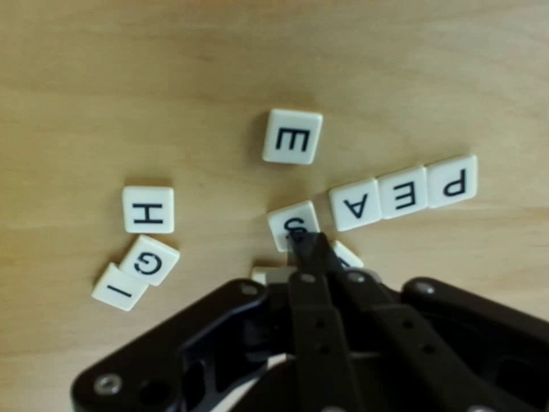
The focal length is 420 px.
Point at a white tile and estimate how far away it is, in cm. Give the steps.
Pixel: (294, 126)
Opposite edges: (265, 134), (318, 139)
Size in pixels = √((318 − 265)² + (139 − 134)²) = 53 px
Physical size ≈ 1.9 cm
Depth = focal length × physical size / size in pixels = 420 × 1.9 / 53 = 15.1 cm
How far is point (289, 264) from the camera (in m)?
0.160
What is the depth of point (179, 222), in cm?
16.8
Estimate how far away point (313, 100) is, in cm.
14.7
